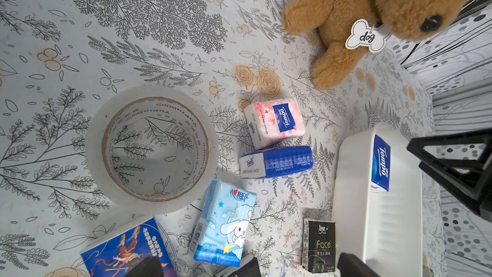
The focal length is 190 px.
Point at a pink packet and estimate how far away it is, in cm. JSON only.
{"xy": [274, 122], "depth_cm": 23.8}
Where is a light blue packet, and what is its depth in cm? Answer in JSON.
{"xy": [223, 222], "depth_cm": 18.9}
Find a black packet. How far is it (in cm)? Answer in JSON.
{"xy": [320, 245], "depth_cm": 25.7}
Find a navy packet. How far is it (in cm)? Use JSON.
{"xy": [277, 161], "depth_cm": 20.5}
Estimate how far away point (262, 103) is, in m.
0.23
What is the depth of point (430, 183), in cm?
53.1
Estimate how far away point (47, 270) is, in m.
0.15
